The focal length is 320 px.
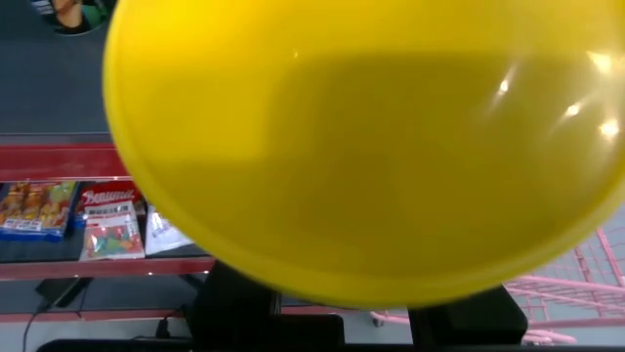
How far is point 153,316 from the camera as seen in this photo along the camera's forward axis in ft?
3.31

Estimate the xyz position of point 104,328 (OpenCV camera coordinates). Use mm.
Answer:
(-651, 477, 1029)

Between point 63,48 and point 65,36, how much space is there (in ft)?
0.07

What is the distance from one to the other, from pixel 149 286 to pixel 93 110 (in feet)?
2.84

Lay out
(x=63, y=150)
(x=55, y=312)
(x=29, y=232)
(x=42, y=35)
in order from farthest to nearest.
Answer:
1. (x=55, y=312)
2. (x=29, y=232)
3. (x=42, y=35)
4. (x=63, y=150)

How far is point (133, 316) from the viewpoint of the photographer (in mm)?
1008

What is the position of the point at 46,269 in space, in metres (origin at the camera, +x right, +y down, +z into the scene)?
(-0.539, 0.186, 0.662)

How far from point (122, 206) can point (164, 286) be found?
457mm

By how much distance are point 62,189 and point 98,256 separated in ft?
0.58

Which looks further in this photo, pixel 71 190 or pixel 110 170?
pixel 71 190

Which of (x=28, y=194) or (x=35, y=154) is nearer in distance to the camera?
(x=35, y=154)

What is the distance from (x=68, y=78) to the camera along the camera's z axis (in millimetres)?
333

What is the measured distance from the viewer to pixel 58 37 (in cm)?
36.6

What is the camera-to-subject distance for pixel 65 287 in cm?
97.2

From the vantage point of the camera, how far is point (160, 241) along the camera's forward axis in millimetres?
662

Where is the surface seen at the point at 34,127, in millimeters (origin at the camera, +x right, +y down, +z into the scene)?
(-255, -48, 299)

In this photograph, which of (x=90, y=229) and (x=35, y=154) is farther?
(x=90, y=229)

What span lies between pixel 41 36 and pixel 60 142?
0.558 ft

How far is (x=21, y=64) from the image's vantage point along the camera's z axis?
0.34 m

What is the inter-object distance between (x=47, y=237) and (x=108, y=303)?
0.44 m

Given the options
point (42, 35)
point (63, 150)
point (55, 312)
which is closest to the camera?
point (63, 150)

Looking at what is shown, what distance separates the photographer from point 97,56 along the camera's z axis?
13.81 inches

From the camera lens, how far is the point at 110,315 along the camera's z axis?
3.302 feet
